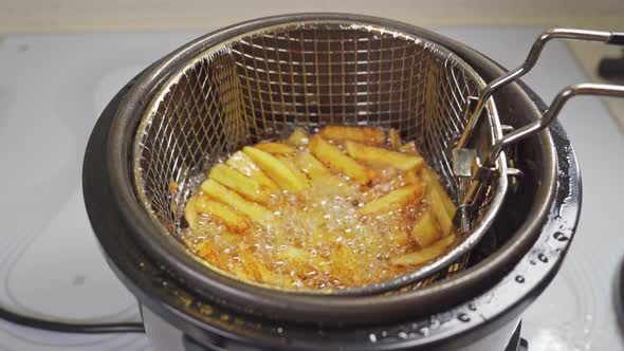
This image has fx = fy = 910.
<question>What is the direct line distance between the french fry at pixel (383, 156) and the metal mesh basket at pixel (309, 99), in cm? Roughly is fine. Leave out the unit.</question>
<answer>5</answer>
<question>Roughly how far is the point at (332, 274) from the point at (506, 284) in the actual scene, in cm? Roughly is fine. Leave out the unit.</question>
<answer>10</answer>
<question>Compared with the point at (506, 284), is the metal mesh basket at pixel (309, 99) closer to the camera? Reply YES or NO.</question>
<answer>NO</answer>
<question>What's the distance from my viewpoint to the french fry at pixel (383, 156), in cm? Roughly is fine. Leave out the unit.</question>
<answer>49</answer>
